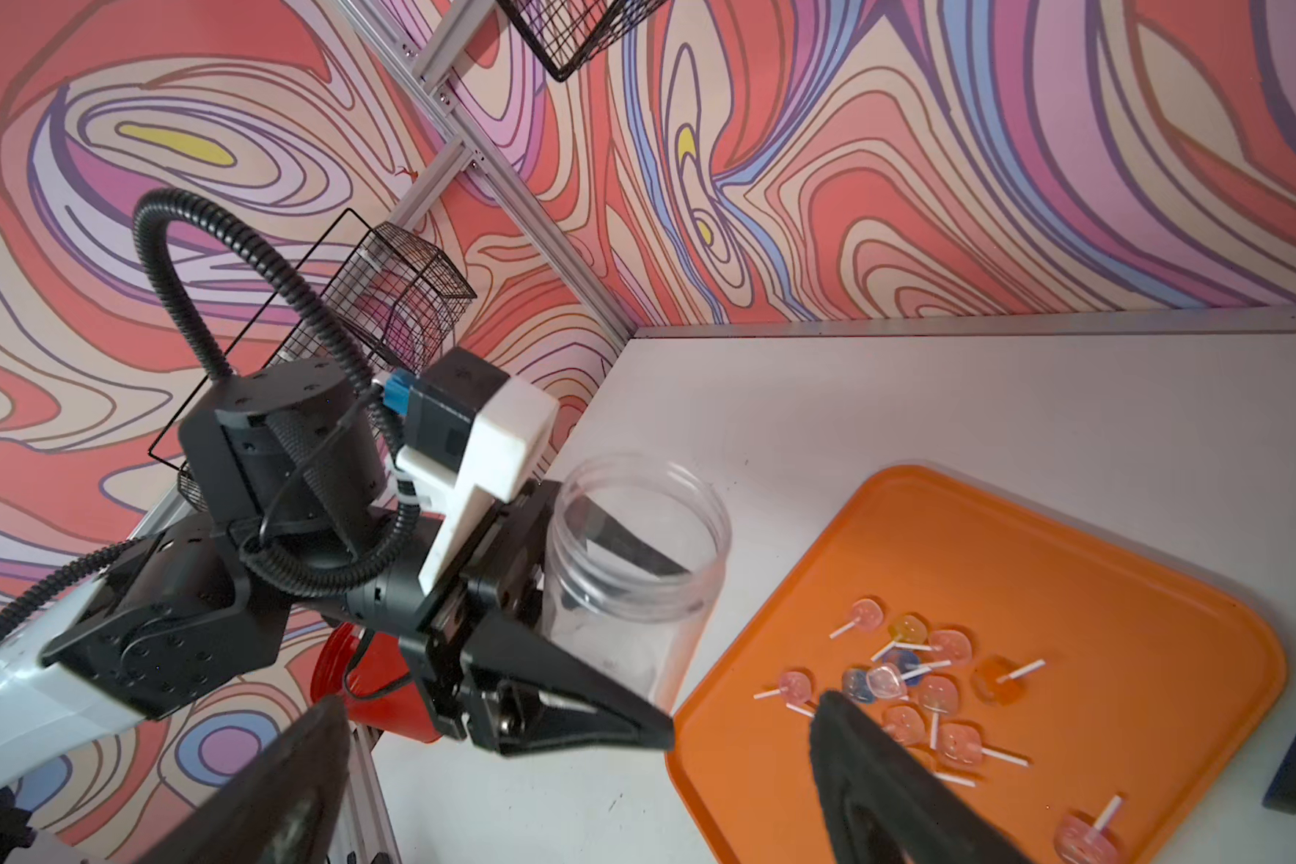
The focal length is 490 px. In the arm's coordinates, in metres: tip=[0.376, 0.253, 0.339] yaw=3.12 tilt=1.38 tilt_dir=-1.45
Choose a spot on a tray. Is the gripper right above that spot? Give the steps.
Tray: pixel (1046, 548)
Spot straight below the gripper: below the picture
Offset right in the picture ~ 0.148 m
Offset up in the picture ~ 0.169 m
Picture right, in the arm's axes = (cos(yaw), sin(yaw)) = (cos(3.12), sin(3.12)) = (-1.000, 0.022)
Picture up, in the arm's axes = (-sin(yaw), cos(yaw)) = (-0.022, -1.000)
Move = offset right * picture right + offset up * picture up = 0.148 * (-1.000, 0.022) + 0.169 * (-0.022, -1.000) = (-0.152, -0.166) m
New position = tip + move = (0.376, 0.253) + (-0.152, -0.166) = (0.224, 0.087) m
Length of the move = sqrt((-0.152)**2 + (-0.166)**2) = 0.225 m
Lined up (within 0.02 m)? 0.225 >= 0.02, so no
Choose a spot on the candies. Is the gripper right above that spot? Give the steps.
Candies: pixel (940, 694)
Spot straight below the gripper: below the picture
Offset right in the picture ~ 0.050 m
Offset up in the picture ~ 0.107 m
Picture right, in the arm's axes = (cos(yaw), sin(yaw)) = (cos(3.12), sin(3.12)) = (-1.000, 0.022)
Picture up, in the arm's axes = (-sin(yaw), cos(yaw)) = (-0.022, -1.000)
Move = offset right * picture right + offset up * picture up = 0.050 * (-1.000, 0.022) + 0.107 * (-0.022, -1.000) = (-0.052, -0.106) m
New position = tip + move = (0.376, 0.253) + (-0.052, -0.106) = (0.324, 0.147) m
Length of the move = sqrt((-0.052)**2 + (-0.106)**2) = 0.118 m
Lined up (within 0.02 m)? 0.118 >= 0.02, so no
